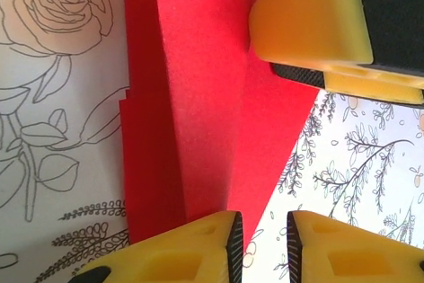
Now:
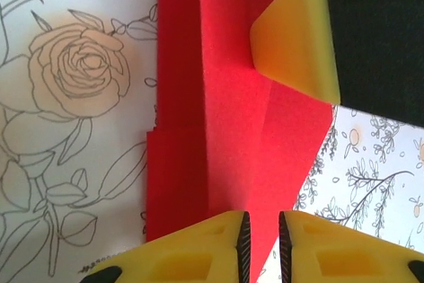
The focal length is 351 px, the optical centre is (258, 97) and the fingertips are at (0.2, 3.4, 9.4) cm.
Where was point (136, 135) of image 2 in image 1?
[120, 78]
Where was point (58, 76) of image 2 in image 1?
[32, 7]
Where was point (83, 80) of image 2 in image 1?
[61, 14]
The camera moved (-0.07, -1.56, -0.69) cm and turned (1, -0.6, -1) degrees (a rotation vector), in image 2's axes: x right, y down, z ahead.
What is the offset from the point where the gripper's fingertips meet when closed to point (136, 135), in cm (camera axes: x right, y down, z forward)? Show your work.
In image 1: (120, 78)
Lens distortion: small
Corrected for the turn = (120, 78) rotated by (-1, 0.6, 1) degrees = (125, 82)
Parallax in y = 82 − 135 = -53 px
Pixels from centre = 82 − 97 = -15 px
Depth = (focal length × move down − pixels from centre × move ahead) / parallax = (351 × (-1.56) − (-15) × (-0.69)) / (-53) = (-547.56 − 10.35) / (-53) = -557.91 / (-53) = 10.5 cm
Right of the camera = (x − centre x) × depth / focal length = (136 − 258) × 10.5 / 351 = -3.6 cm
Down from the camera = (y − centre y) × depth / focal length = (135 − 97) × 10.5 / 351 = 1.1 cm
From the fingertips = (right, down, depth) − fingertips = (-3.6, 1.1, 10.5) − (0.2, 3.4, 9.4) = (-3.8, -2.3, 1.1) cm
Is that point where the fingertips would close? no
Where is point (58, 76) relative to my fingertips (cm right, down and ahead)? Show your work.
In image 1: (32, 7)
Lens distortion: small
Corrected for the turn = (32, 7) rotated by (-1, 0.6, 1) degrees = (40, 10)
Parallax in y = 10 − 76 = -66 px
Pixels from centre = 10 − 97 = -87 px
Depth = (focal length × move down − pixels from centre × move ahead) / parallax = (351 × (-1.56) − (-87) × (-0.69)) / (-66) = (-547.56 − 60.03) / (-66) = -607.59 / (-66) = 9.2 cm
Right of the camera = (x − centre x) × depth / focal length = (58 − 258) × 9.2 / 351 = -5.2 cm
Down from the camera = (y − centre y) × depth / focal length = (76 − 97) × 9.2 / 351 = -0.6 cm
From the fingertips = (right, down, depth) − fingertips = (-5.2, -0.6, 9.2) − (0.2, 3.4, 9.4) = (-5.4, -4.0, -0.2) cm
Is that point where the fingertips would close? no
